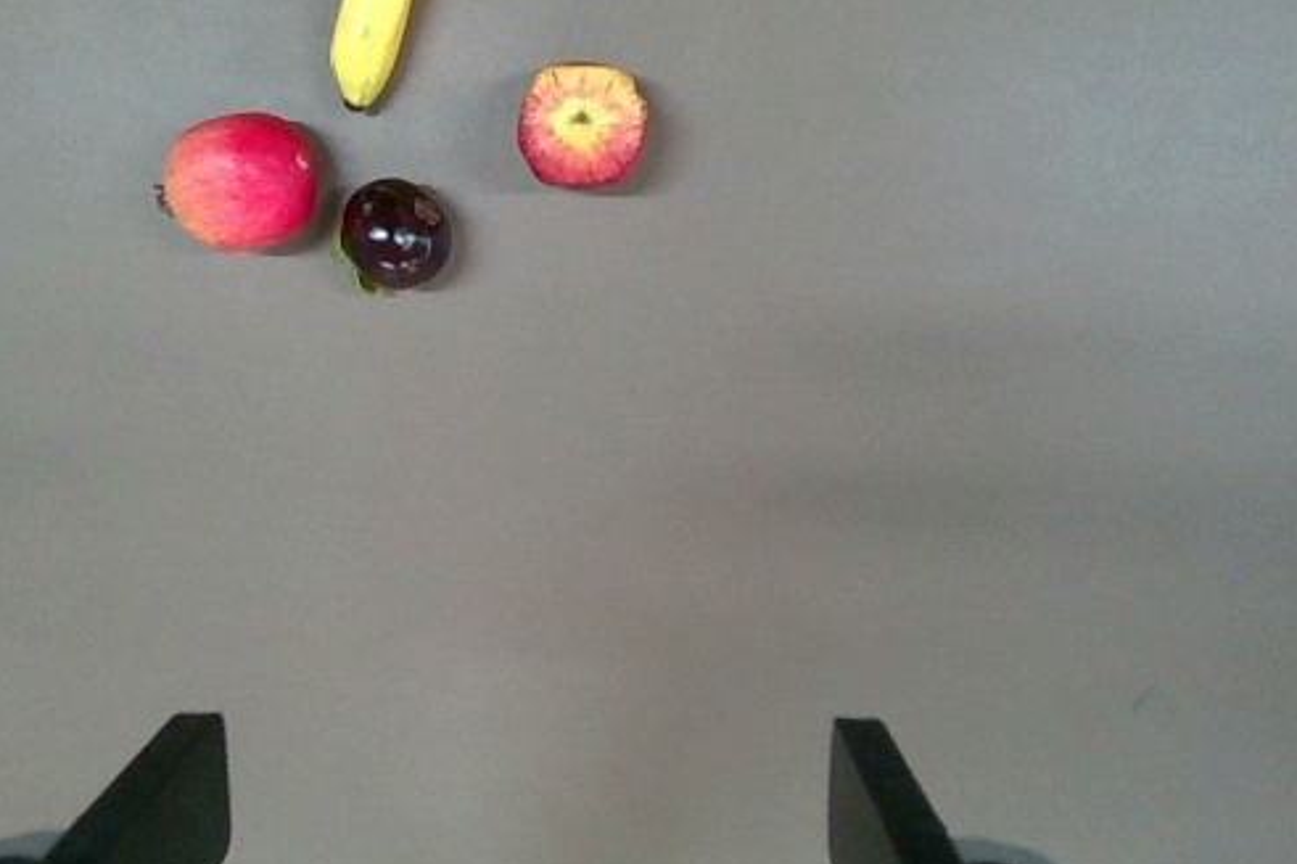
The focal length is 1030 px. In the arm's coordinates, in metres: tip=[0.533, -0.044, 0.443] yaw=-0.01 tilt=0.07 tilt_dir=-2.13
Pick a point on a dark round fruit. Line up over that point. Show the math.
Dark round fruit: at (394, 233)
Where the gripper would land: (602, 378)
Gap right in the picture ≈ -0.108 m
Gap up in the picture ≈ 0.087 m
Picture right, in the arm's axes = (cos(yaw), sin(yaw)) = (cos(-0.01), sin(-0.01)) = (1.000, -0.010)
Picture up, in the arm's axes = (-sin(yaw), cos(yaw)) = (0.010, 1.000)
Move = gap right × picture right + gap up × picture up = -0.108 × (1.000, -0.010) + 0.087 × (0.010, 1.000) = (-0.107, 0.088) m
Target = tip + move = (0.533, -0.044) + (-0.107, 0.088) = (0.426, 0.044) m
Distance to move = √((-0.107)² + 0.088²) = 0.139 m
Lined up before moving (within 0.02 m)? 0.139 ≥ 0.02, so no
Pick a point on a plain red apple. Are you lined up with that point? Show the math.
Plain red apple: at (244, 180)
Where the gripper would land: (602, 378)
Gap right in the picture ≈ -0.181 m
Gap up in the picture ≈ 0.115 m
Picture right, in the arm's axes = (cos(yaw), sin(yaw)) = (cos(-0.01), sin(-0.01)) = (1.000, -0.010)
Picture up, in the arm's axes = (-sin(yaw), cos(yaw)) = (0.010, 1.000)
Move = gap right × picture right + gap up × picture up = -0.181 × (1.000, -0.010) + 0.115 × (0.010, 1.000) = (-0.180, 0.117) m
Target = tip + move = (0.533, -0.044) + (-0.180, 0.117) = (0.353, 0.073) m
Distance to move = √((-0.180)² + 0.117²) = 0.215 m
Lined up (within 0.02 m)? 0.215 ≥ 0.02, so no
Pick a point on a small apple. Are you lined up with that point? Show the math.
Small apple: at (587, 125)
Where the gripper would land: (602, 378)
Gap right in the picture ≈ -0.003 m
Gap up in the picture ≈ 0.140 m
Picture right, in the arm's axes = (cos(yaw), sin(yaw)) = (cos(-0.01), sin(-0.01)) = (1.000, -0.010)
Picture up, in the arm's axes = (-sin(yaw), cos(yaw)) = (0.010, 1.000)
Move = gap right × picture right + gap up × picture up = -0.003 × (1.000, -0.010) + 0.140 × (0.010, 1.000) = (-0.002, 0.140) m
Target = tip + move = (0.533, -0.044) + (-0.002, 0.140) = (0.531, 0.096) m
Distance to move = √((-0.002)² + 0.140²) = 0.140 m
Lined up (within 0.02 m)? 0.140 ≥ 0.02, so no
